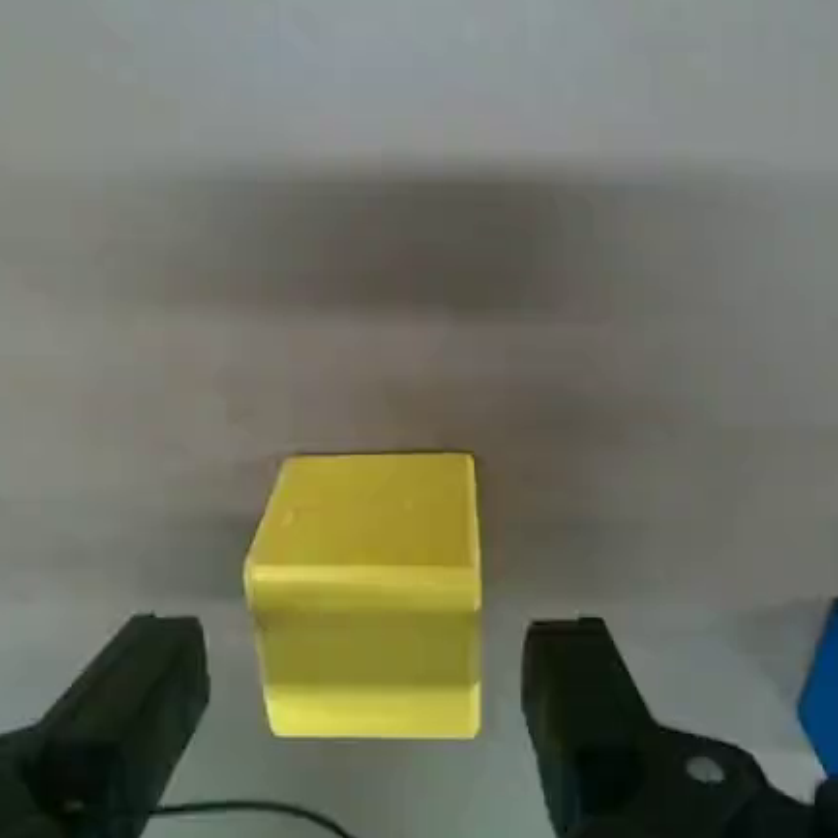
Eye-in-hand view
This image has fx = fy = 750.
Q: Not the length, the width: how wide is the yellow cube? Tell me briefly.
A: Roughly 4.8 centimeters.
Q: Guess how far the yellow cube is from the lens. Tell me briefly.
A: Roughly 15.2 centimeters from the viewpoint.
